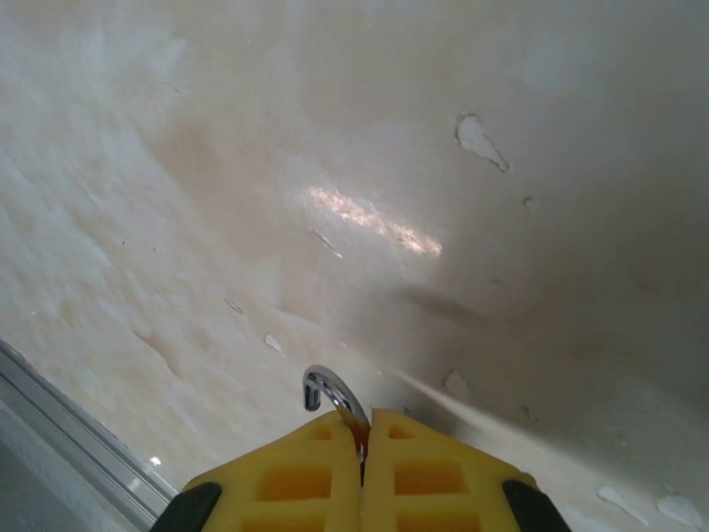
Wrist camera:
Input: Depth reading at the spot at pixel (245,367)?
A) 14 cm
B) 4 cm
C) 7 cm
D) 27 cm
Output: A)
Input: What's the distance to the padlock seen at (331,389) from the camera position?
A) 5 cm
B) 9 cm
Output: B)
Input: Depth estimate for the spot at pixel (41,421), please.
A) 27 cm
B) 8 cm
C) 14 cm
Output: A)
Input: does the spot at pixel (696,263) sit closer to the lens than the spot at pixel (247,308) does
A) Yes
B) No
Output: A)
